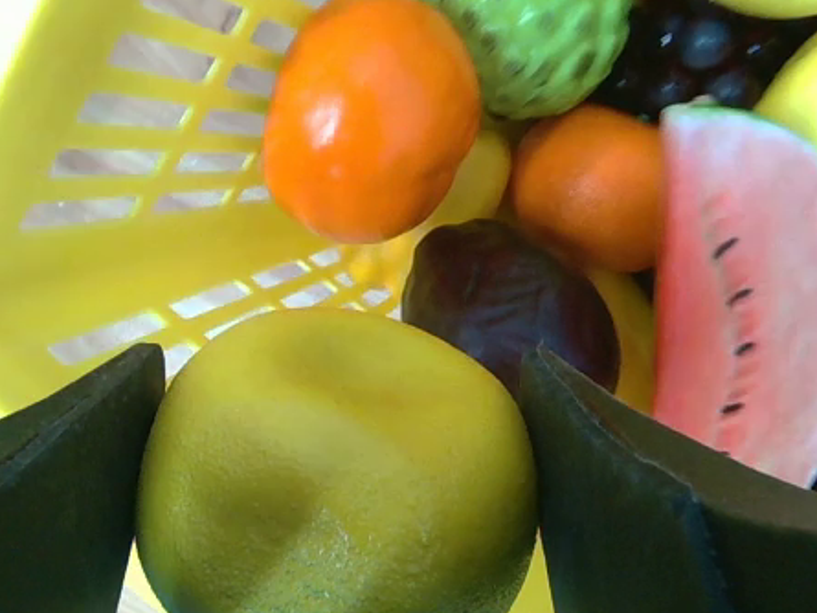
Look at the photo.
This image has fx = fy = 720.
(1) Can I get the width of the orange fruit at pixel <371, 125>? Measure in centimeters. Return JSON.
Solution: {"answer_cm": 6.3}
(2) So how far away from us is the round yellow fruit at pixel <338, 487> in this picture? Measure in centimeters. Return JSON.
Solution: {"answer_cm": 11.0}
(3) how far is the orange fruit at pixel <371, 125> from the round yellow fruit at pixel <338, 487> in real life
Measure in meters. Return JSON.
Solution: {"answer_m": 0.121}
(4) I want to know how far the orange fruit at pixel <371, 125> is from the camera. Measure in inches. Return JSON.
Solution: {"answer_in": 8.1}
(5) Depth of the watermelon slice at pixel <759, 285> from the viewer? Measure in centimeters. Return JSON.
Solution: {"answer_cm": 19.8}
